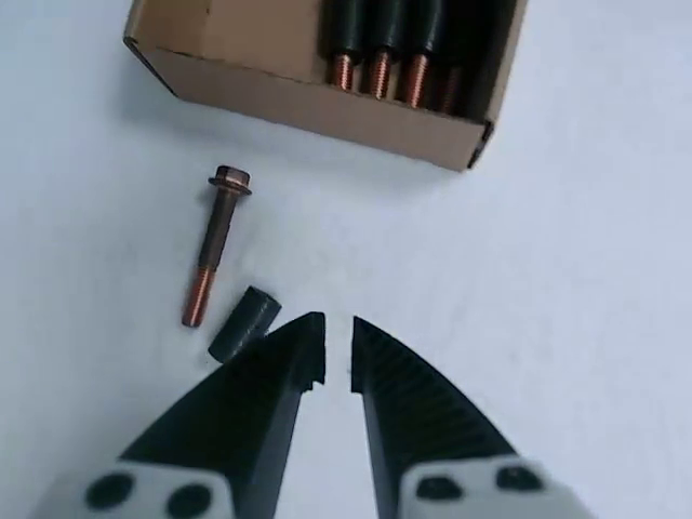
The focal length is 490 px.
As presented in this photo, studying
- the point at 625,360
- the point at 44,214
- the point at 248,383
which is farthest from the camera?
the point at 44,214

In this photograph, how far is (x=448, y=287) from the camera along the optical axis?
8.98 inches

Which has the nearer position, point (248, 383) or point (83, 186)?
point (248, 383)

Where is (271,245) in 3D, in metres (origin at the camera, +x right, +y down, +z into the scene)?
(-0.041, -0.007, 0.238)

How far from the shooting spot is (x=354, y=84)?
24.4cm

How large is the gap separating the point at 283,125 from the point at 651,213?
7.11 inches

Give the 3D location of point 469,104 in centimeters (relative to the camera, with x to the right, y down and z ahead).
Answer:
(5.1, -7.0, 21.9)

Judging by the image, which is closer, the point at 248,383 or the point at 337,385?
the point at 248,383

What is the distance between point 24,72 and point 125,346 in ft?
0.529

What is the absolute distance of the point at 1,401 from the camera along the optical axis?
236 millimetres

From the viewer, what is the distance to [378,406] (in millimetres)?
100

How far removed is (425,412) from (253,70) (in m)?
0.153

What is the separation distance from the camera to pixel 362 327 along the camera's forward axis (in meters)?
0.134

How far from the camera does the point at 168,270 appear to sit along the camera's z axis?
0.240m

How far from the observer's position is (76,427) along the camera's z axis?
0.758 feet

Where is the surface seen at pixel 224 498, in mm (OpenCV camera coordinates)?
(-20, 36, 73)

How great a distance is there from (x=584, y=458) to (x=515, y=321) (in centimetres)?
6.4

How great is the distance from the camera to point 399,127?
8.19 inches

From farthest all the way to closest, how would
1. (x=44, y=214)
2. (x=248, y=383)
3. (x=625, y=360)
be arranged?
(x=44, y=214) → (x=625, y=360) → (x=248, y=383)

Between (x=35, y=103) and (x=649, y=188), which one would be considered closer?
(x=649, y=188)

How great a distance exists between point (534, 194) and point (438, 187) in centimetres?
4.5

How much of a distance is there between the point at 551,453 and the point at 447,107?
162 mm

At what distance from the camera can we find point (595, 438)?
21.2cm
